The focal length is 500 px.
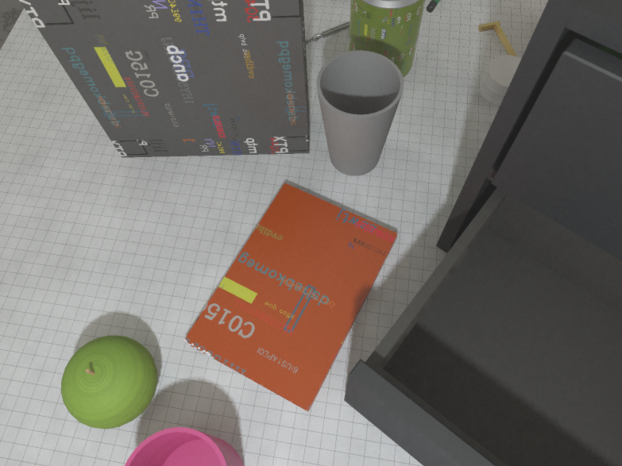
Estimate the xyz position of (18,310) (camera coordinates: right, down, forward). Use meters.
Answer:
(-0.271, 0.071, 0.467)

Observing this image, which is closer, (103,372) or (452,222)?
(103,372)

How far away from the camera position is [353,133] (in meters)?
0.441

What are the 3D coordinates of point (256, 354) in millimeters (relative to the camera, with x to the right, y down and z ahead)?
(-46, 103, 429)

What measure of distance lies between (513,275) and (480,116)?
0.621 feet

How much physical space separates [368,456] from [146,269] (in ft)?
0.854

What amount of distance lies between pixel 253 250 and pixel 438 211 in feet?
0.606

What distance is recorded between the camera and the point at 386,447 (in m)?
0.406

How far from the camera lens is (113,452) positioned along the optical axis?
411 mm

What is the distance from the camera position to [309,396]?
16.26 inches

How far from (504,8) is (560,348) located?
418 mm

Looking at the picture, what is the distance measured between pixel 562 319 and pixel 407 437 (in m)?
0.189

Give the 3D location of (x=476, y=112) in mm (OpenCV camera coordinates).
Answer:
(179, -131, 547)

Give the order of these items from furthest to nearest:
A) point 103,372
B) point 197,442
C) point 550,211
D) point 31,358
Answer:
point 31,358, point 197,442, point 103,372, point 550,211

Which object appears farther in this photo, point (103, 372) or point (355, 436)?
point (355, 436)

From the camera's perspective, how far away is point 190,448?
1.334 feet

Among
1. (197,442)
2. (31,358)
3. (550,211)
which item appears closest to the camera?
(550,211)

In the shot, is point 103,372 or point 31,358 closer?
point 103,372

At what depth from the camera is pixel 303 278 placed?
45.8 cm

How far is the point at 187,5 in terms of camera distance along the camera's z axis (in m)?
0.363

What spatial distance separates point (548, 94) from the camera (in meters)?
0.256

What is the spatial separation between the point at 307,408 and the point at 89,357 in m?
0.174

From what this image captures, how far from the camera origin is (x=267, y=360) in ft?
1.400
